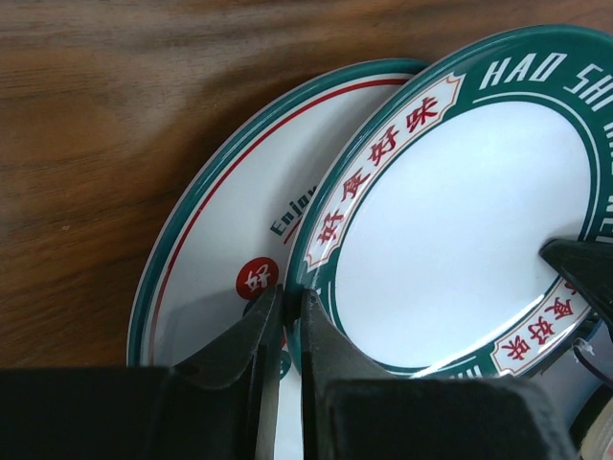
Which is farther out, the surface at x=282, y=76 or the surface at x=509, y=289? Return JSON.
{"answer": "surface at x=509, y=289"}
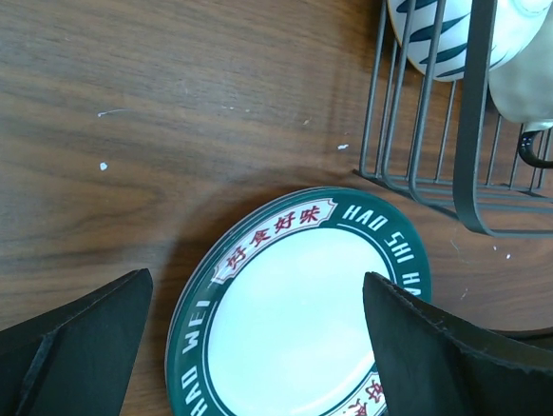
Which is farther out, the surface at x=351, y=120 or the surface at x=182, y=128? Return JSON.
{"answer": "surface at x=351, y=120"}
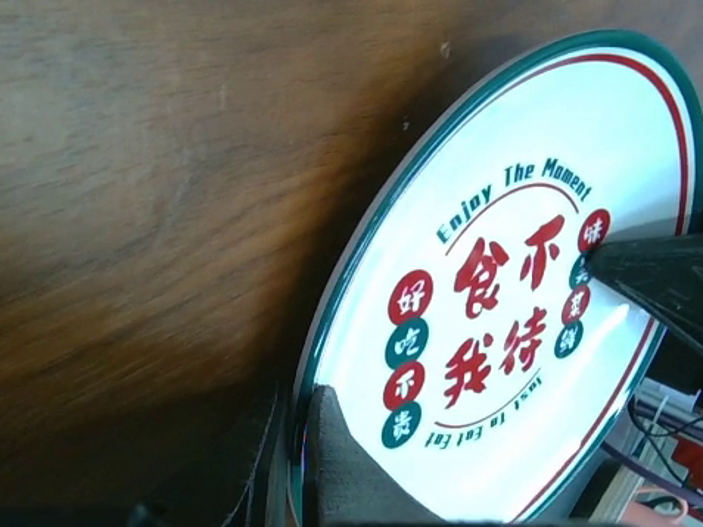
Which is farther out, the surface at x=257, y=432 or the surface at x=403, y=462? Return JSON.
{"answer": "surface at x=403, y=462"}
